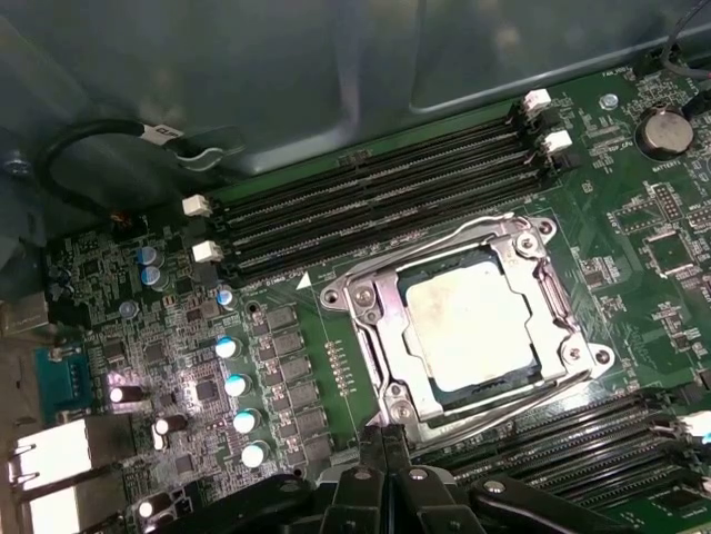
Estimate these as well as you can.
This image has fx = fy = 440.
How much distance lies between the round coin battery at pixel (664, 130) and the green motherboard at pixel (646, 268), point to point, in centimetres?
6.2 cm.

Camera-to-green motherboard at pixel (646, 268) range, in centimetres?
18.0 cm.

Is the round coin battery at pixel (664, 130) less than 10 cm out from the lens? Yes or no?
No.

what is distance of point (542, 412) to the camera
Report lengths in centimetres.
16.6 cm.

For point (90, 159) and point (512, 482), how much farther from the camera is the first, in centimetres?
4.6 cm.

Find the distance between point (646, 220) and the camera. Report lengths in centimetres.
18.5 cm.

